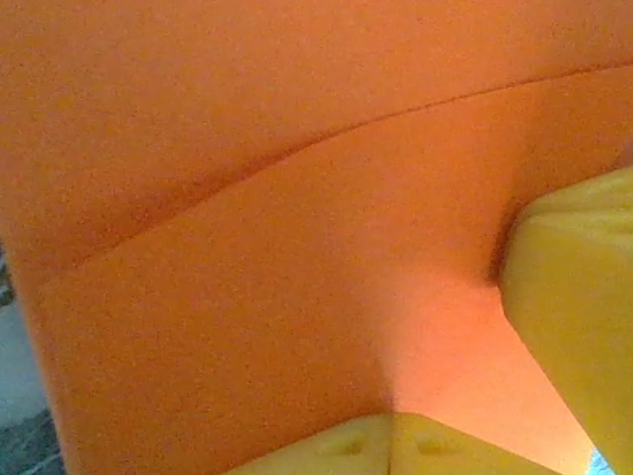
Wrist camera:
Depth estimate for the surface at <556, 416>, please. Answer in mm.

Estimated at 116 mm.

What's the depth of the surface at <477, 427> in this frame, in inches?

That's 4.1 in.

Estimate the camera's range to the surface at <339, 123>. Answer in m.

About 0.066 m from the camera.

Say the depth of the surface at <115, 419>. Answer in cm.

6.8 cm, roughly.

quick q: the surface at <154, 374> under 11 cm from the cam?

yes

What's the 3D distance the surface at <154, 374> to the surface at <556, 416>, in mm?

Around 81 mm.

